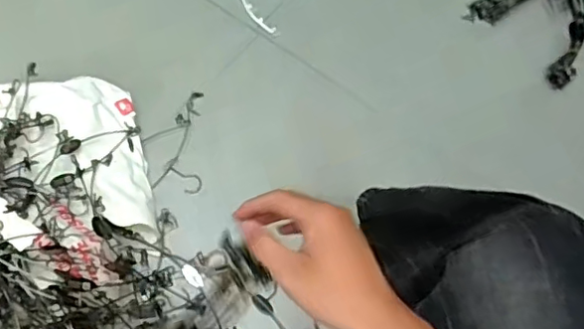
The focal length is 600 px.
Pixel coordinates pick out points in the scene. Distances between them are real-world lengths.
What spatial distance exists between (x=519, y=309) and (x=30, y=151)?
0.760 m

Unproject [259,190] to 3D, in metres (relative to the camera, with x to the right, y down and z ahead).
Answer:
(-0.062, 0.046, 1.080)

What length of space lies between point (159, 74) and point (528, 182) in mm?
753

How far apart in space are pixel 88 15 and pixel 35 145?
358 millimetres

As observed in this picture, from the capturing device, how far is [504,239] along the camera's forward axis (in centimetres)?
50.6

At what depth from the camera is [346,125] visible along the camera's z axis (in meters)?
1.173

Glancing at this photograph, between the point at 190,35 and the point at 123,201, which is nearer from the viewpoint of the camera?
the point at 123,201

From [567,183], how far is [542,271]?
2.712 ft

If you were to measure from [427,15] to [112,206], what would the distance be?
777 mm

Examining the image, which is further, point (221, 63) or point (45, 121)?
point (221, 63)

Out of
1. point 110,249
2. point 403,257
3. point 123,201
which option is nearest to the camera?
point 403,257

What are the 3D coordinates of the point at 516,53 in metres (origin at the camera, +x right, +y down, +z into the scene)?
(0.428, -0.218, 1.274)

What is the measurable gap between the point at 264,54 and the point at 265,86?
2.99 inches

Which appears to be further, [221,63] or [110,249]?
[221,63]

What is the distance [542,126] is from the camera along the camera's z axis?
4.145 feet

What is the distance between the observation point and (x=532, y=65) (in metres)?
1.263

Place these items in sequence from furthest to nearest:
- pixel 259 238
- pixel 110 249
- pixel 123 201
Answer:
pixel 123 201 → pixel 110 249 → pixel 259 238

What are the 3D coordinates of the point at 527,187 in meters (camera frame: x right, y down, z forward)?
(0.451, 0.046, 1.281)

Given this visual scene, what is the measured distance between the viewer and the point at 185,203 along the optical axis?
1.046m

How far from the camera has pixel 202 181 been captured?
1063 mm

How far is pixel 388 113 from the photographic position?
47.82 inches

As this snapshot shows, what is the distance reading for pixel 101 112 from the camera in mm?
1026

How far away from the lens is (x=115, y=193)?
97.7cm
